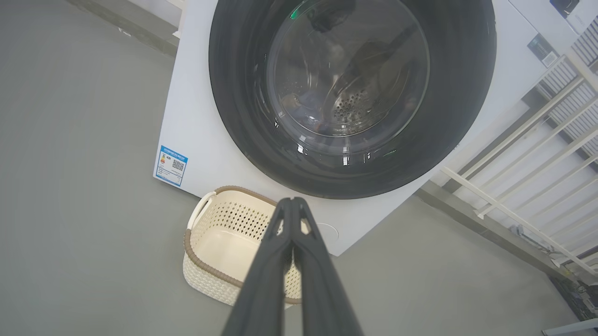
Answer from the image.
Seen from the camera, point (248,59) lies at a depth of 0.389m.
In this image, the depth of point (57,215) is roughly 0.409m.
From the look of it, point (382,129) is 0.459m from the camera.
The distance between the lens and point (444,83) is 0.372m.
Of the pair point (125,181) and point (421,124), the one farther out is point (125,181).
Seen from the camera, point (204,118) lies at a depth of 0.471m.
